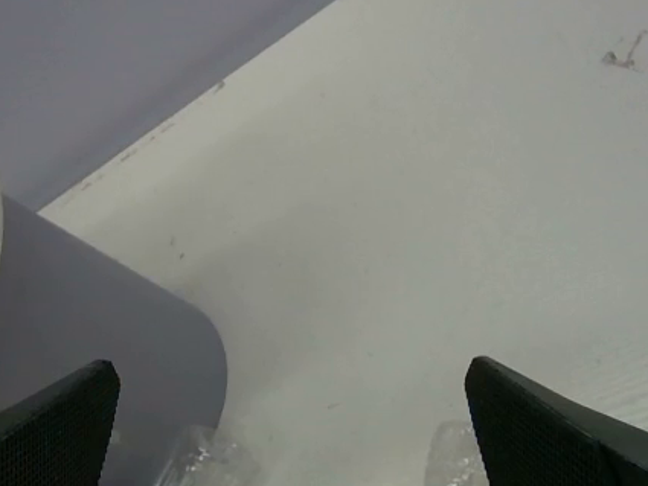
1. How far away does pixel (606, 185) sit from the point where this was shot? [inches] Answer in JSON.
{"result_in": 17.1}
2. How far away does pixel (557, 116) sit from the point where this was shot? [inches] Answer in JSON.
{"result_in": 18.7}
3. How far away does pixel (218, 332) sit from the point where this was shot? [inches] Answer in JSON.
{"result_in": 22.2}
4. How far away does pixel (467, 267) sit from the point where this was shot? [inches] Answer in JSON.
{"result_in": 18.2}
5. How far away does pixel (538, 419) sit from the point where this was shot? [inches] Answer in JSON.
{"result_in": 4.1}
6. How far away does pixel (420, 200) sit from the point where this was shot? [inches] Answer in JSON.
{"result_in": 20.0}
